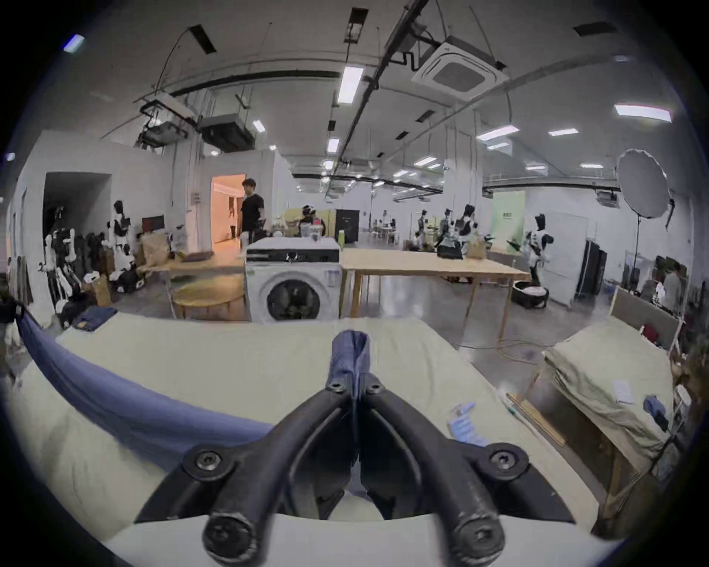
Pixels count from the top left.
the spot at (468, 189) behind the spot at (480, 432) (depth):
16.1 ft
the spot at (450, 398) distance from viewpoint:
1.6 ft
measured depth of the spot at (322, 333):
2.7 ft
the spot at (281, 111) z-depth:
17.5 ft
the spot at (446, 166) range from camera:
18.1 ft
